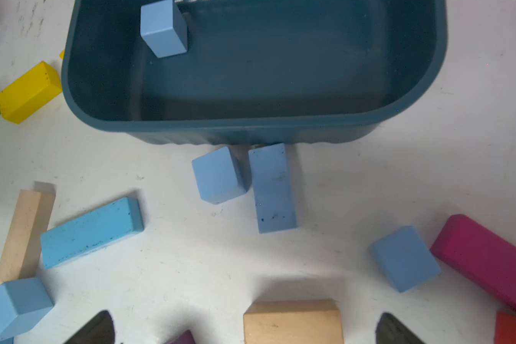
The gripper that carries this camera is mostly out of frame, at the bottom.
- In the wrist view, how should the gripper be shifted to sit in line with the dark teal bin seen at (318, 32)?
A: 6.0 centimeters right, 9.5 centimeters up B: 6.0 centimeters left, 9.5 centimeters down C: 6.0 centimeters left, 9.5 centimeters up D: 6.0 centimeters right, 9.5 centimeters down
- A
- In the wrist view, how should the gripper be shifted to sit in line with the long blue brick seen at (269, 163)?
- 1.6 centimeters right, 1.1 centimeters up
- Is the fingertip distance to the pink block seen at (489, 261) shorter than 8 centimeters?
A: No B: Yes
- A
- what's the forward distance to the dark teal bin from the fingertips along the gripper's axis
A: 18.9 centimeters B: 30.0 centimeters
- A
- The long blue brick seen at (269, 163): how far in front of the fingers, along the direction the hand points?
A: 11.8 centimeters B: 7.8 centimeters
- A
